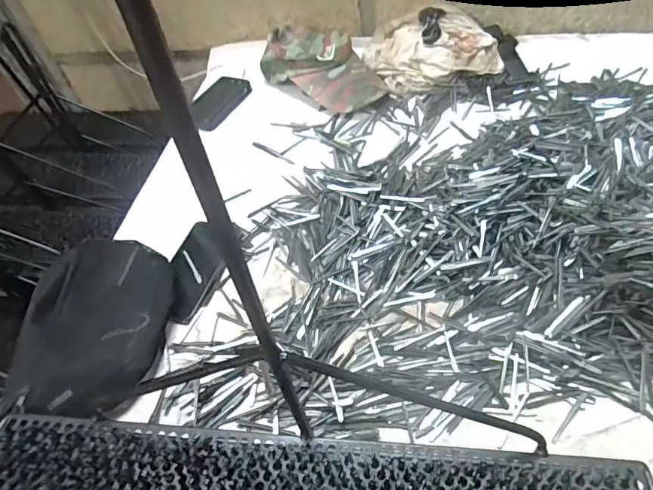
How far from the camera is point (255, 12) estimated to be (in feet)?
3.761

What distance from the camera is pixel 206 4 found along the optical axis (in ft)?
3.851

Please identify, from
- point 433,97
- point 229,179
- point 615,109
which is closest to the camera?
point 615,109

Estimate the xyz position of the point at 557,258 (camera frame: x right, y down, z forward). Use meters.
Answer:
(0.287, 0.017, 0.521)

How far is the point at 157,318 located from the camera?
0.587 meters

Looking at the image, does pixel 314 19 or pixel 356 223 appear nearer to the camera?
pixel 356 223

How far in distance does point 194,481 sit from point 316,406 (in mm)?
146

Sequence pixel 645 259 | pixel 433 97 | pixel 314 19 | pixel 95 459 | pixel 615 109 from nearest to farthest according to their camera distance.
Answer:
pixel 95 459 < pixel 645 259 < pixel 615 109 < pixel 433 97 < pixel 314 19

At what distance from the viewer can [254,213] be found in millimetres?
742

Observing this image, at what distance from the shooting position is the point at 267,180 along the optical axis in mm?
797

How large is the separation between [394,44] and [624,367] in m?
0.816

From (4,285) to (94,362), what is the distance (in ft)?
2.483

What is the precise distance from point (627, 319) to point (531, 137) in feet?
0.997

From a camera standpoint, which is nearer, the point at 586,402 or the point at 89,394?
the point at 586,402

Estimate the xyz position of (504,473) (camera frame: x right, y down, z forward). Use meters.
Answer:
(0.157, 0.201, 0.371)

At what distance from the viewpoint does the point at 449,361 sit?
20.08 inches

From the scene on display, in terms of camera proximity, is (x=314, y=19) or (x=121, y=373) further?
(x=314, y=19)

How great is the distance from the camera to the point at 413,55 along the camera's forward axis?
0.942 metres

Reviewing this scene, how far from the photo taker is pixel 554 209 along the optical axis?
0.549 metres

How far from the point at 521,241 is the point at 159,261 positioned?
49.1cm

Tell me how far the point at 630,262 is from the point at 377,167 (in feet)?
1.391

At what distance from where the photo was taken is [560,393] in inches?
18.36

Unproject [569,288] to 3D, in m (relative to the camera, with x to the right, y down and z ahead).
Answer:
(0.292, 0.053, 0.500)
